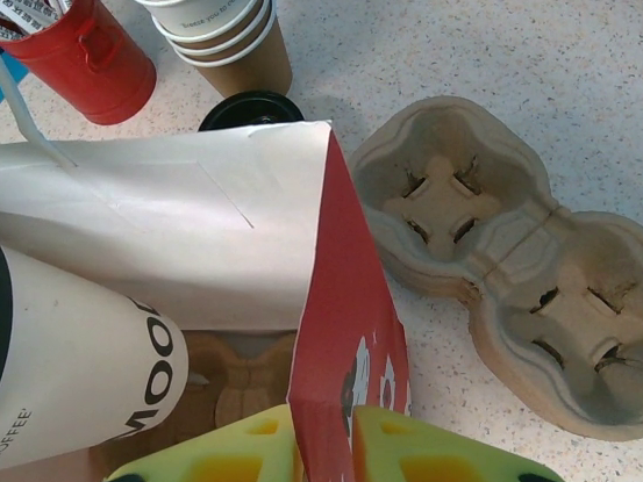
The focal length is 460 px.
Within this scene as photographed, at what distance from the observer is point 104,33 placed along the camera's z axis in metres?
0.40

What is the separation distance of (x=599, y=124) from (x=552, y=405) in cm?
24.1

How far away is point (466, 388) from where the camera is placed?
31.0 cm

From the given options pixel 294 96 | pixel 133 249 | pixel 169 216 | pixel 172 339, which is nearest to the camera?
pixel 169 216

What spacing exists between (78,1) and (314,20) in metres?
0.21

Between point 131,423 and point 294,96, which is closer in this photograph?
point 131,423

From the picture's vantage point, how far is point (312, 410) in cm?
8.2

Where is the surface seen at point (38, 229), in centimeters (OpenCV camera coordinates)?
(-10.0, -0.4, 16.0)

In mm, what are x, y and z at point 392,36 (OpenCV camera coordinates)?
(66, -190, 427)

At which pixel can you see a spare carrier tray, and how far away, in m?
(505, 266), 0.242 m

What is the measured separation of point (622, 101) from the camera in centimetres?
35.6

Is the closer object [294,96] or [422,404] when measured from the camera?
[422,404]

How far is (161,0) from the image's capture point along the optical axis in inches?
11.57

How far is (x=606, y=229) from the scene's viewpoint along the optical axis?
0.782ft

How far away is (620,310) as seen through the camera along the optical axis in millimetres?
260

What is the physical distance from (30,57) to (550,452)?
0.50 meters

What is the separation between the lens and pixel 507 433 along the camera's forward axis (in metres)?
0.29

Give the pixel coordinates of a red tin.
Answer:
(80, 50)

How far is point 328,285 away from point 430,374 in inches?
10.05
